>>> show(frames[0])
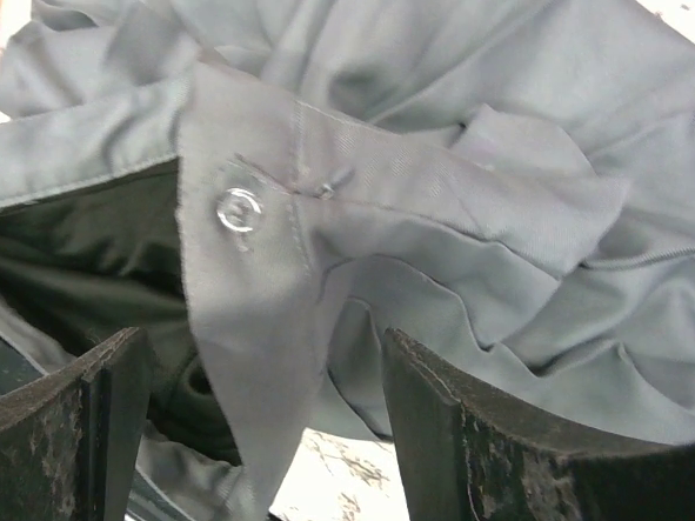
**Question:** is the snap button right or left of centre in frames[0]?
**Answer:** left

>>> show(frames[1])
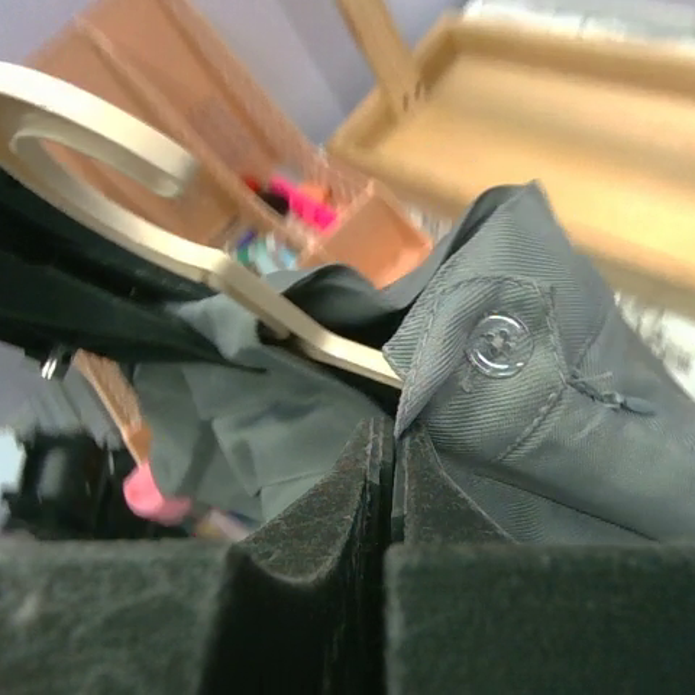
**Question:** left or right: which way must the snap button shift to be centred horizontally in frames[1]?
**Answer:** left

